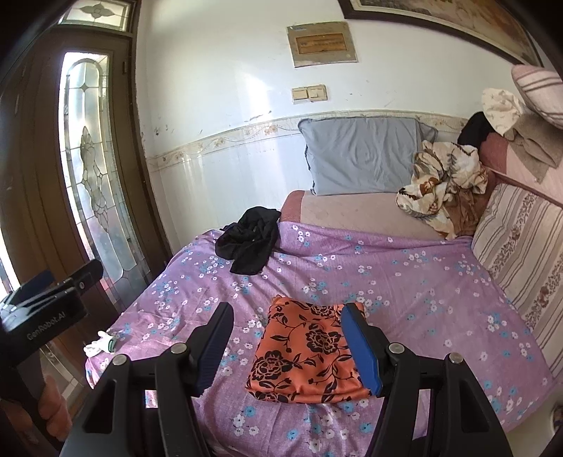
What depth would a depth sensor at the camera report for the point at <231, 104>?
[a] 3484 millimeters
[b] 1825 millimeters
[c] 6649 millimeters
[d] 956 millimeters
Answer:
d
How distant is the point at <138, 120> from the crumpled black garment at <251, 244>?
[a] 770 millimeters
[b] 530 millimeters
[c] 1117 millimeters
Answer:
c
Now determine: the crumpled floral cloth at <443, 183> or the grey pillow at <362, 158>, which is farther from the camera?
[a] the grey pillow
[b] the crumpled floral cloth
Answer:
a
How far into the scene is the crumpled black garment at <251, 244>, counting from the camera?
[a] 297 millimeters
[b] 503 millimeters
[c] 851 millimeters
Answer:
c
